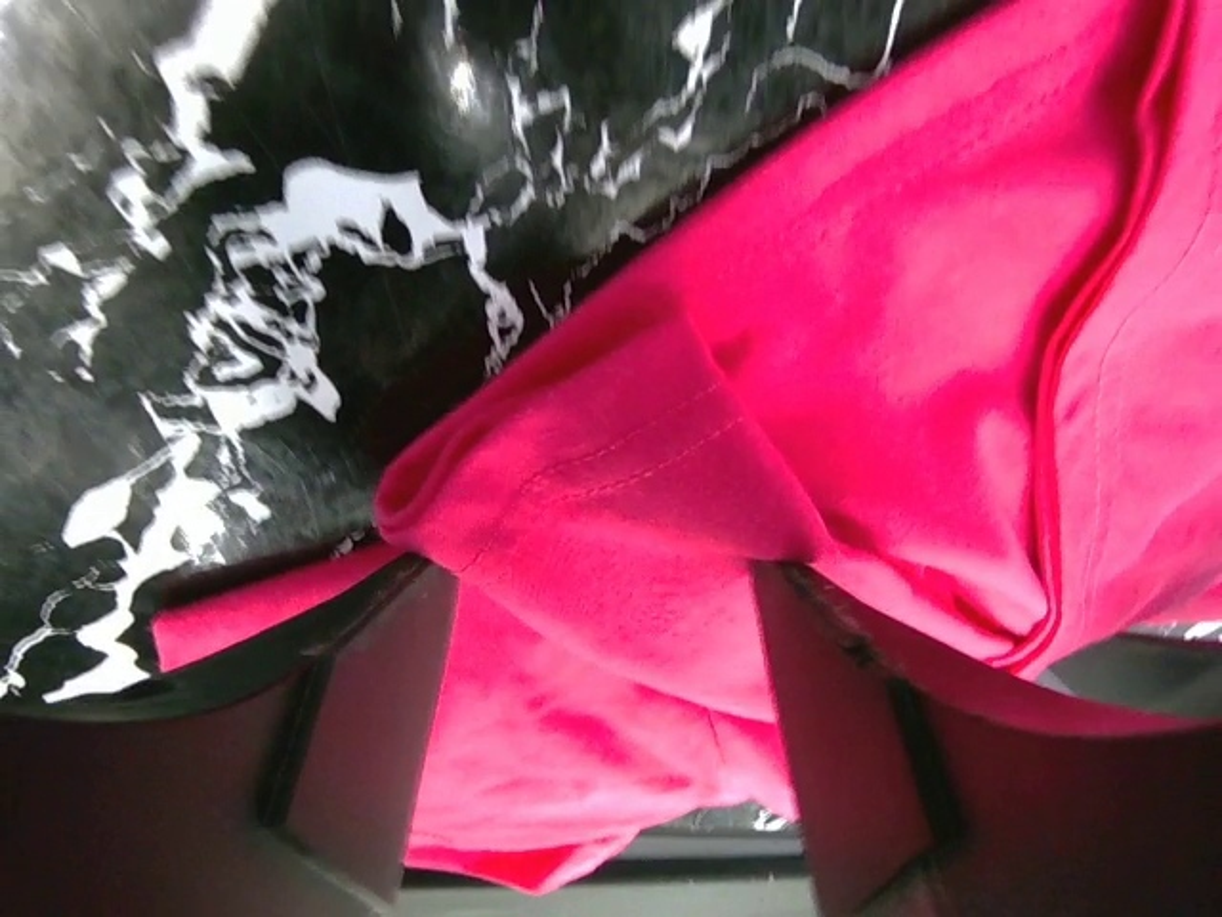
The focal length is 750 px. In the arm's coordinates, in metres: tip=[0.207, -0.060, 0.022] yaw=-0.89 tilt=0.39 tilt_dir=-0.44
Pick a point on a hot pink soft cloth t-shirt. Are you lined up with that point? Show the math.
Hot pink soft cloth t-shirt: pixel (913, 367)
Spot straight below the gripper: (604, 561)
Error right in the picture ≈ 0.066 m
Error up in the picture ≈ 0.030 m
Picture right, in the arm's axes = (cos(yaw), sin(yaw)) = (cos(-0.89), sin(-0.89)) = (0.629, -0.777)
Picture up, in the arm's axes = (-sin(yaw), cos(yaw)) = (0.777, 0.629)
Move = error right × picture right + error up × picture up = 0.066 × (0.629, -0.777) + 0.030 × (0.777, 0.629) = (0.065, -0.032) m
Goal = tip + move = (0.207, -0.060) + (0.065, -0.032) = (0.272, -0.092) m
Length of the move = √(0.065² + (-0.032)²) = 0.072 m
Lined up (within 0.02 m)? 0.072 ≥ 0.02, so no
